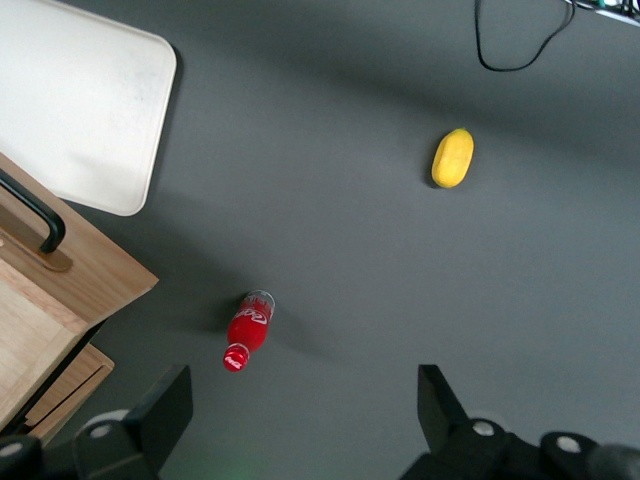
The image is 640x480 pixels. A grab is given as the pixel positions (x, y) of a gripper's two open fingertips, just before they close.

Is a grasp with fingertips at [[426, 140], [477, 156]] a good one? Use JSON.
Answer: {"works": true}

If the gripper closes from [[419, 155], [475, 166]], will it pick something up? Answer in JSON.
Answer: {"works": true}

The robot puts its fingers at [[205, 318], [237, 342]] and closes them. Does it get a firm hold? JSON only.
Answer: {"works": false, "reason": "finger_hits_object"}

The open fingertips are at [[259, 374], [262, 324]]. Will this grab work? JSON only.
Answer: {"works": false, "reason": "slips"}

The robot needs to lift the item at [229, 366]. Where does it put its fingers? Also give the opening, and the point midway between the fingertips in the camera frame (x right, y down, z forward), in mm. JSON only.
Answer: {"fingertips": [[220, 343], [258, 356]], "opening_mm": 51, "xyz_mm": [-107, 138, 486]}

